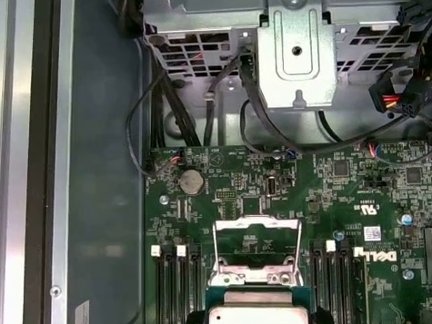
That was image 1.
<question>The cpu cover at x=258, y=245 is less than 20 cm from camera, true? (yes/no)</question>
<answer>no</answer>
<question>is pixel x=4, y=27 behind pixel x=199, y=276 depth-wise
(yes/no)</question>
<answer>yes</answer>
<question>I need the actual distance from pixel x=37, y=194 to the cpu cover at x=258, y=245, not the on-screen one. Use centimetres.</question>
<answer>That's roughly 18.3 cm.</answer>
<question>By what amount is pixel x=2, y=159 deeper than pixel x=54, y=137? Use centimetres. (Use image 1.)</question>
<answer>18.6 cm farther.</answer>
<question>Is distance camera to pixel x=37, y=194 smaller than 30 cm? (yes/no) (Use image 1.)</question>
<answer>yes</answer>
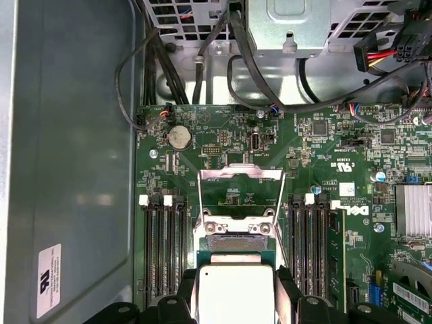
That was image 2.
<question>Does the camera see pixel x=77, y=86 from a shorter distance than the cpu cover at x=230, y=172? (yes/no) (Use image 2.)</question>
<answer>yes</answer>
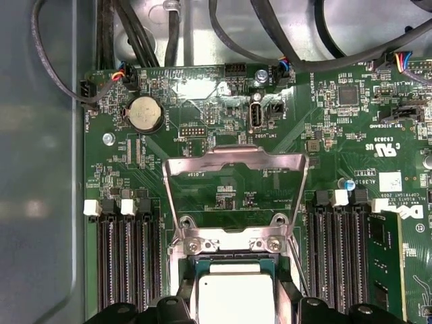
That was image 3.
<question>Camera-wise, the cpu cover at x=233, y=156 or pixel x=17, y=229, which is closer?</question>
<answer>It's pixel x=17, y=229.</answer>
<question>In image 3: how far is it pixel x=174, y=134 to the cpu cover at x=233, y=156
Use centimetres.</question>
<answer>Somewhere around 3.8 cm.</answer>
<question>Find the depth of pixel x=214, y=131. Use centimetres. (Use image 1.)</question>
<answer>Its depth is about 32.2 cm.</answer>
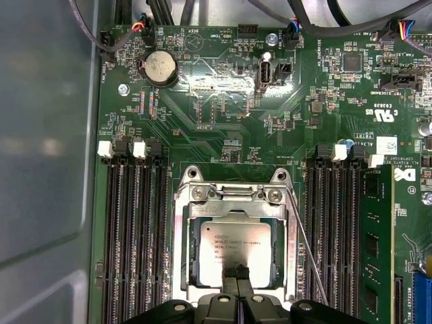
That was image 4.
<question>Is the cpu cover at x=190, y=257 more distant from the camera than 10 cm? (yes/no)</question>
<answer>yes</answer>
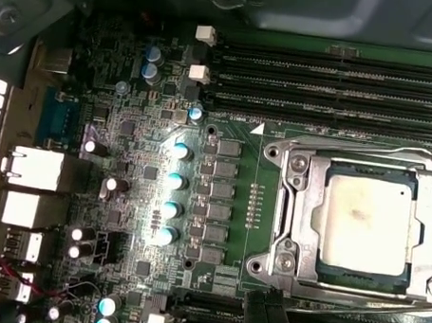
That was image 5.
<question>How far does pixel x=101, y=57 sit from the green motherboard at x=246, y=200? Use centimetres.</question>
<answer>Estimated: 10.7 cm.</answer>
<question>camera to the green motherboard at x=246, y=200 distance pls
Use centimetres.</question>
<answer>Close to 18.4 cm.</answer>
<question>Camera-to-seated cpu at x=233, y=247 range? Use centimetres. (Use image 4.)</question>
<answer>I'd say 15.9 cm.</answer>
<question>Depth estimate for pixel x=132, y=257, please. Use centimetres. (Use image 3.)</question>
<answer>15.7 cm, roughly.</answer>
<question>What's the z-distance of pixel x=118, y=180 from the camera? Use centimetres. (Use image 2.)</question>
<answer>Close to 20.7 cm.</answer>
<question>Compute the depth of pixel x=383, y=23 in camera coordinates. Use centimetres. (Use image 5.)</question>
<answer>I'd estimate 16.9 cm.</answer>
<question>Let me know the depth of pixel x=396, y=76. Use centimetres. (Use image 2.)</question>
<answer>It's 22.5 cm away.</answer>
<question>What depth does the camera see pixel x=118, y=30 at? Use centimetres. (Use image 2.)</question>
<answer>Around 20.4 cm.</answer>
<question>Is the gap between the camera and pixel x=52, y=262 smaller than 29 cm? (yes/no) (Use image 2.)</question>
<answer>yes</answer>
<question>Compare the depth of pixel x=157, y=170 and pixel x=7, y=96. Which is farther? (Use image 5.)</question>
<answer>That's pixel x=157, y=170.</answer>
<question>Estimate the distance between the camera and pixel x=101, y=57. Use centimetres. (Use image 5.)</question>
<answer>That's 20.1 cm.</answer>
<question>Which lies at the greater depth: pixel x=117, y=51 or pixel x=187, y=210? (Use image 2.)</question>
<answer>Pixel x=187, y=210 is further away.</answer>
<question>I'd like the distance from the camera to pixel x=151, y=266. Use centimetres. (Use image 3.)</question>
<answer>The depth is 15.7 cm.</answer>
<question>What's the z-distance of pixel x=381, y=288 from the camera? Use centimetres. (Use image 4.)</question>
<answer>Somewhere near 14.0 cm.</answer>
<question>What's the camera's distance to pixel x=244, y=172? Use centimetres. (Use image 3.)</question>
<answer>16.0 cm, roughly.</answer>
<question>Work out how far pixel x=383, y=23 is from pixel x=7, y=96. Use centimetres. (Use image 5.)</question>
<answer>I get 17.1 cm.</answer>
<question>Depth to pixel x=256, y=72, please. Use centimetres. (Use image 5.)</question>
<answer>Estimated at 18.8 cm.</answer>
